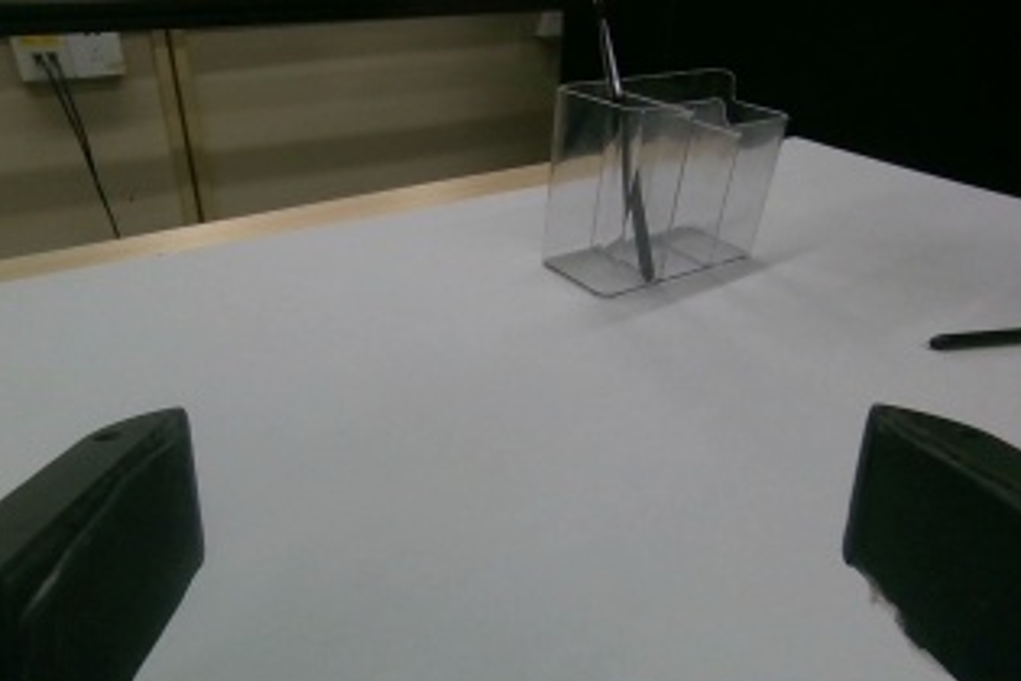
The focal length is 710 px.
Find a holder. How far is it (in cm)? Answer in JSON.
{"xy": [666, 154], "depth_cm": 35.3}
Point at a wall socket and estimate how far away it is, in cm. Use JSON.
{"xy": [89, 56], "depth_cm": 123.3}
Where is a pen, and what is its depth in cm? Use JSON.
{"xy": [983, 338], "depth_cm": 34.8}
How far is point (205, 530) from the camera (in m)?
0.24
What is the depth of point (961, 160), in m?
0.84
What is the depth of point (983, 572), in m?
0.07
